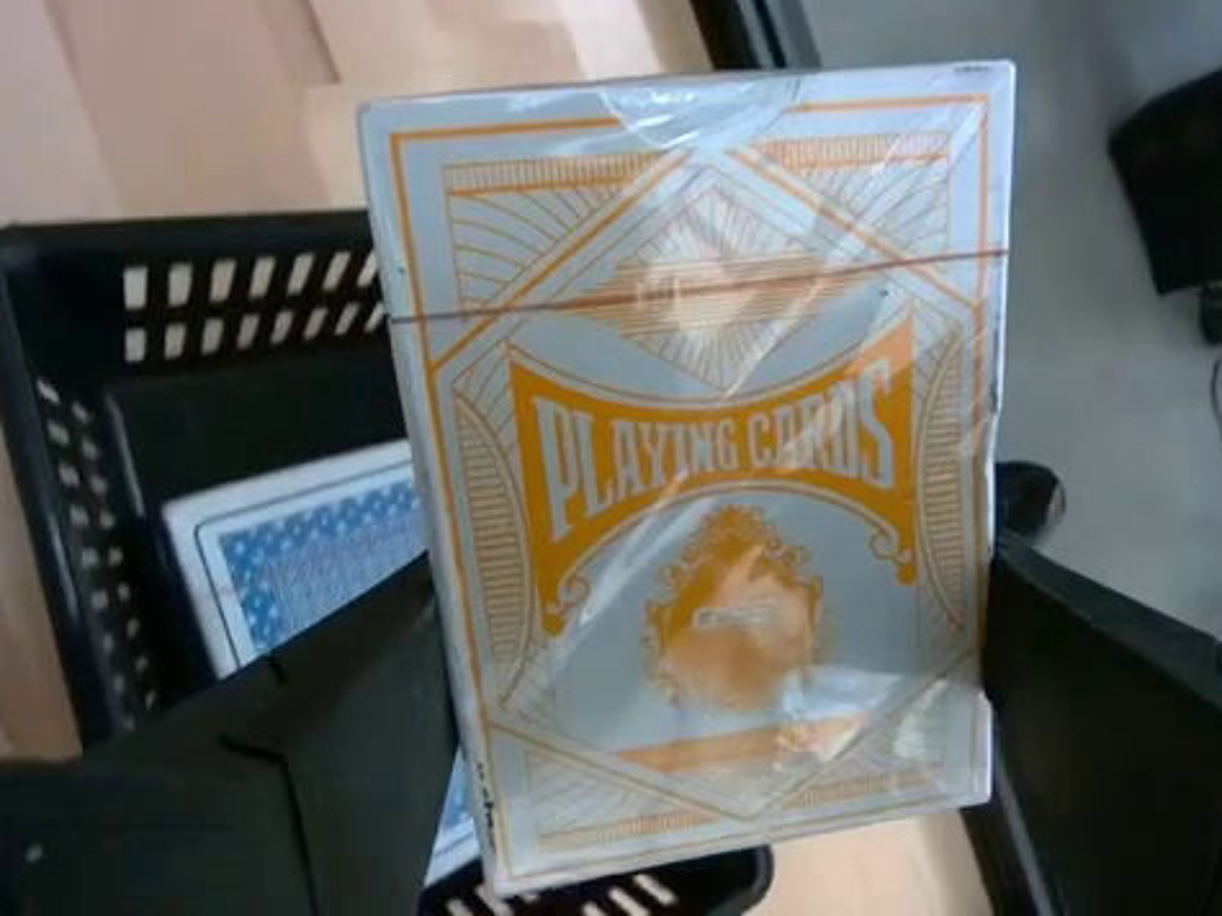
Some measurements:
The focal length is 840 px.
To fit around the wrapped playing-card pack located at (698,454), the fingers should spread 0.06 m.
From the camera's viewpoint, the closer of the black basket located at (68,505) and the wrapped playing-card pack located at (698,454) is the wrapped playing-card pack.
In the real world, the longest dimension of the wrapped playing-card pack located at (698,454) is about 0.09 m.
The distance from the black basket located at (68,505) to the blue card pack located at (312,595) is 0.05 m.
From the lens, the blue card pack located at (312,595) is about 0.17 m away.
